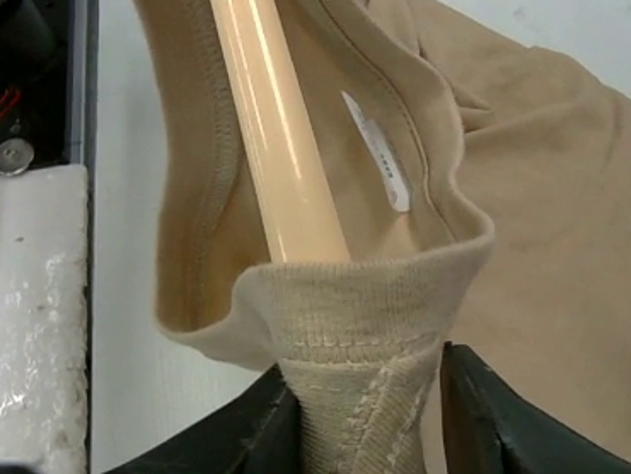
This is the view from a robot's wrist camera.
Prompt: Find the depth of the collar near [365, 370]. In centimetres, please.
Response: 11cm.

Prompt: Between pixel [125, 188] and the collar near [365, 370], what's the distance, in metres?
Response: 0.40m.

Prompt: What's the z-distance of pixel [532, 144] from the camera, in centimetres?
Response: 43cm.

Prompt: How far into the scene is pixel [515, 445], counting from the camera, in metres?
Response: 0.08m.

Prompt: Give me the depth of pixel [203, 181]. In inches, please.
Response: 8in.

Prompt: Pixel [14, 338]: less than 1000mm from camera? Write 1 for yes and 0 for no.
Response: 1

